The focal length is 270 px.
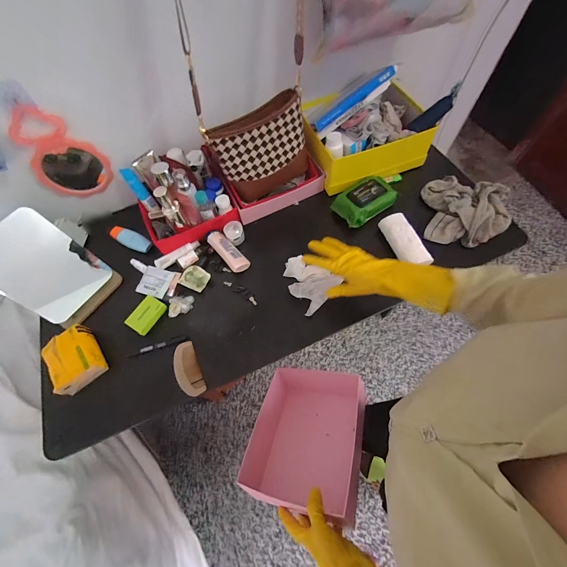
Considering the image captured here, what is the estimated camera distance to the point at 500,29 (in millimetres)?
961

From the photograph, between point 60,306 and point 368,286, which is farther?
point 60,306

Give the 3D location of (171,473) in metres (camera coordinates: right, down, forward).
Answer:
(-0.469, 0.799, 1.139)

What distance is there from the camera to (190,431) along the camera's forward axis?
1.195m

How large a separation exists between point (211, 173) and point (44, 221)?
1.268ft

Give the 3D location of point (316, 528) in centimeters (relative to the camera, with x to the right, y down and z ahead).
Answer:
(5.0, 36.9, 40.9)

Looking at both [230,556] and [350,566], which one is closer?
[350,566]

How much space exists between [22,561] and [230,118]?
3.577ft

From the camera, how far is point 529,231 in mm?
1538

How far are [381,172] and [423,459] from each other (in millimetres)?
704

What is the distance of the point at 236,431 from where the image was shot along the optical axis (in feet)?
3.901

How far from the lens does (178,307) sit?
62.9 cm

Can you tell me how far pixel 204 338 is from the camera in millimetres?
610

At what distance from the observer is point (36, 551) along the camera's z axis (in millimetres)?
576

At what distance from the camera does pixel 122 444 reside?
2.504 ft

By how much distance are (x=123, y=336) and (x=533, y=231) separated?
204.8 centimetres

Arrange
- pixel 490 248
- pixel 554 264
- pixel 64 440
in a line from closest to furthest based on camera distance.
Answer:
pixel 64 440 → pixel 490 248 → pixel 554 264

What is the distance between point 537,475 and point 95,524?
2.858ft

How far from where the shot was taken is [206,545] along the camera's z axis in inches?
40.17

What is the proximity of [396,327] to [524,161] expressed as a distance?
55.45 inches

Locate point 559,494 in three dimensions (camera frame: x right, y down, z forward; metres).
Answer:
(0.163, 0.125, 0.160)

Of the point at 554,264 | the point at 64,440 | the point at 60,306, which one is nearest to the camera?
the point at 64,440

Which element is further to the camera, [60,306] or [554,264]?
[554,264]
